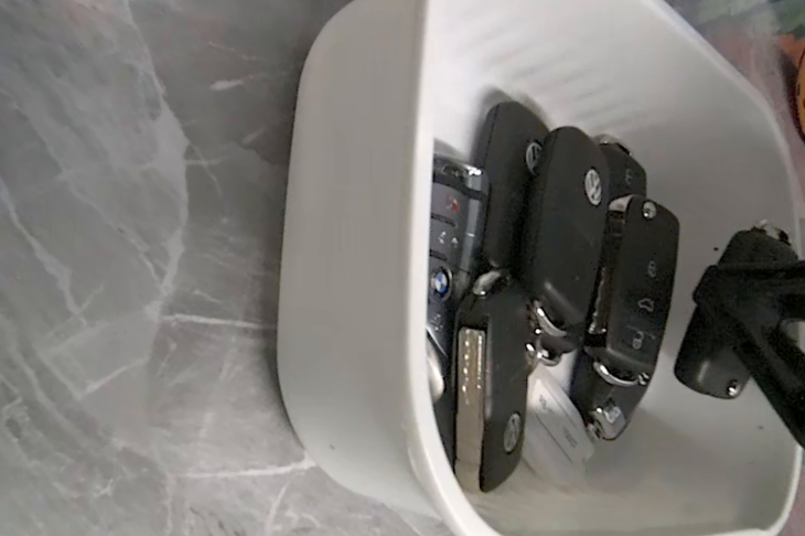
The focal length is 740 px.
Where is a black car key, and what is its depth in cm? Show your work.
Pixel: (636, 274)
Endpoints: (600, 438), (653, 201)
Size in the image = √((653 - 600)² + (438 - 201)²) = 243 px
Actual size ≈ 9.2 cm
Distance from the camera = focal length × actual size / size in the image = 740 × 9.2 / 243 = 28.0 cm
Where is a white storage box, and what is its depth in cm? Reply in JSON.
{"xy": [512, 12], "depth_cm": 23.9}
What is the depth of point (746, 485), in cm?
29.5
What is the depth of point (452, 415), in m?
0.244
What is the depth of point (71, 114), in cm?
17.8
